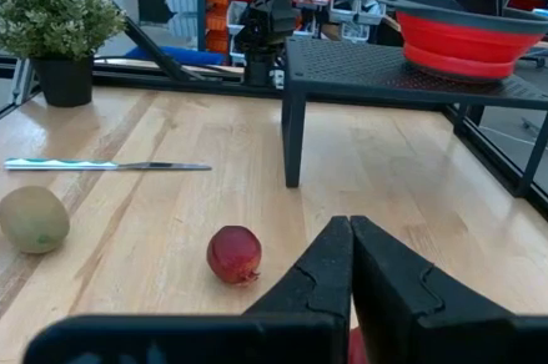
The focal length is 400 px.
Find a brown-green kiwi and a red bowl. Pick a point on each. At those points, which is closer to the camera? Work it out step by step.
Brown-green kiwi: at (33, 215), depth ≈ 33.4 cm
Red bowl: at (468, 44), depth ≈ 44.7 cm
Compare the depths: 33.4 < 44.7
Closer: brown-green kiwi
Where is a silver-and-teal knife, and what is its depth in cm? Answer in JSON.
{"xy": [15, 162], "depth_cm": 45.8}
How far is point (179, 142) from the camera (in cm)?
56.2
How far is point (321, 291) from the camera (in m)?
0.064
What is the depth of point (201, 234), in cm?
39.9
